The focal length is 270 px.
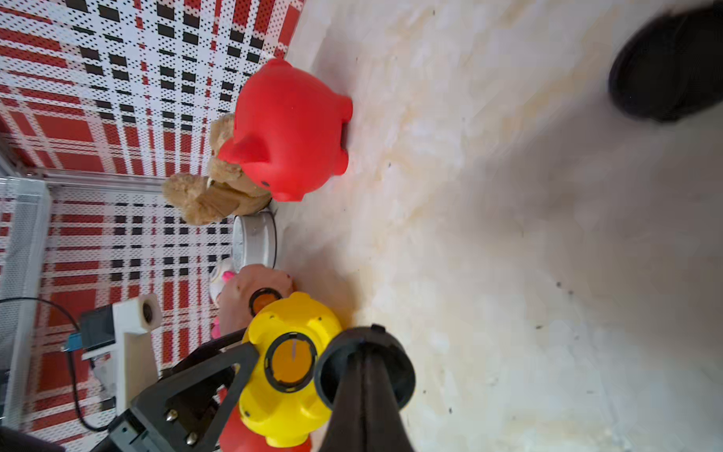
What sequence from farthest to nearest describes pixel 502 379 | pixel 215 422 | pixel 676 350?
1. pixel 215 422
2. pixel 502 379
3. pixel 676 350

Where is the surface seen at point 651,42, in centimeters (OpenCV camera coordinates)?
(10.8, -6.3, 9.7)

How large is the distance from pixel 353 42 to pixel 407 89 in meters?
0.111

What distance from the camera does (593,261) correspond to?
4.55 inches

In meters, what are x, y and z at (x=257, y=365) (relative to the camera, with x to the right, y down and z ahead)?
(-0.086, 0.108, 0.221)

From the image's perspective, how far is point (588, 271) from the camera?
11.7 cm

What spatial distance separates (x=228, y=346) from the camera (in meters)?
0.299

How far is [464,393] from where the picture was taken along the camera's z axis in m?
0.167

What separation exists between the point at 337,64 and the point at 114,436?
0.366 metres

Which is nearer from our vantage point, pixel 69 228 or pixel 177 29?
pixel 177 29

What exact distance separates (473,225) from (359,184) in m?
0.130

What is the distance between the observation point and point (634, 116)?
0.104 metres

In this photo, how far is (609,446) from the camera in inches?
4.36

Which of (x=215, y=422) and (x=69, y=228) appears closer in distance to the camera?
(x=215, y=422)

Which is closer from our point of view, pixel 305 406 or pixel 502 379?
pixel 502 379

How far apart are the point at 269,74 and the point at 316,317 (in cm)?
20.6

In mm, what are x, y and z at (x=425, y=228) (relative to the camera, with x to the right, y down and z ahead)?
(47, 2, 195)

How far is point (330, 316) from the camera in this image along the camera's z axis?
9.79 inches

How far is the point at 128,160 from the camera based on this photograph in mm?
673

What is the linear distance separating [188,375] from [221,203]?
0.260 metres

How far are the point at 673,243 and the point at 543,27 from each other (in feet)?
0.355

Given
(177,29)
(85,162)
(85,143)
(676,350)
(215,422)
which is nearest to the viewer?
(676,350)

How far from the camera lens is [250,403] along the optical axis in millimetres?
215
